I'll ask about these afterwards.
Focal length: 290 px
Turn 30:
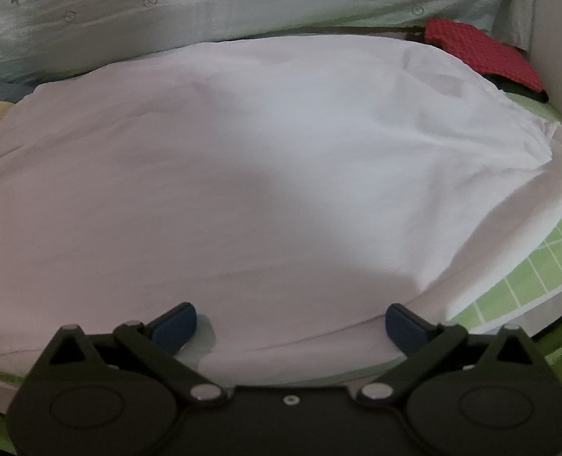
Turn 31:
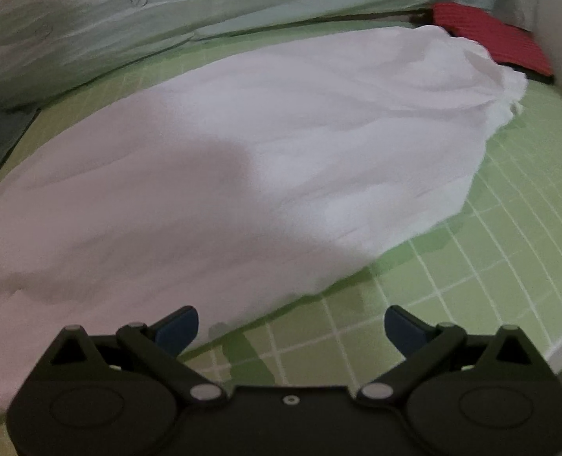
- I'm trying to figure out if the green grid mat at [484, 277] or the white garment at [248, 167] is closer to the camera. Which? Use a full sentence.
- Weighing the green grid mat at [484, 277] against the white garment at [248, 167] for camera distance, the nearer is the green grid mat.
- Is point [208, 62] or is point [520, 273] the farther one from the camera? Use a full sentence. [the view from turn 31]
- Between point [208, 62] and point [520, 273], the one lying at greater depth is point [208, 62].
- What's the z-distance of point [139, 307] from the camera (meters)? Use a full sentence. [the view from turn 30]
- The camera is separated from point [139, 307] by 0.151 metres.
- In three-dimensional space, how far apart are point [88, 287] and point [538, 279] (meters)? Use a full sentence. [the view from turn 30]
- The 3D distance between point [88, 287] and point [538, 279] comes to 0.311 metres.
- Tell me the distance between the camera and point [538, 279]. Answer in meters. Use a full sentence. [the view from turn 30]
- Point [538, 279] sits 0.148 metres from the camera.
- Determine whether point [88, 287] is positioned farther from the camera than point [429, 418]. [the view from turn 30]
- Yes
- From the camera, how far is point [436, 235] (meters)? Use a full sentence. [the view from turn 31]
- Along the camera's viewing axis, point [436, 235] is 0.188 metres out.
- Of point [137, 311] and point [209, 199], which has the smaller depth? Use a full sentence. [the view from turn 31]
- Of point [209, 199] and point [137, 311], the one nearer the lens is point [137, 311].
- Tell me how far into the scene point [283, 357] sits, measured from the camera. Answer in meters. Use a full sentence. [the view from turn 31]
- In camera coordinates, point [283, 357] has a depth of 0.150 metres.
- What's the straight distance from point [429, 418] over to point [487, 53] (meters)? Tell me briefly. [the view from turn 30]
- Straight-line distance, point [429, 418] to point [487, 53]: 0.685 metres.
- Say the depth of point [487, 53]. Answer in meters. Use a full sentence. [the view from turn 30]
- Point [487, 53] lies at roughly 0.416 metres from the camera.
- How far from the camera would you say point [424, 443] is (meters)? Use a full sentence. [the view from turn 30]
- Point [424, 443] lies at roughly 0.036 metres from the camera.
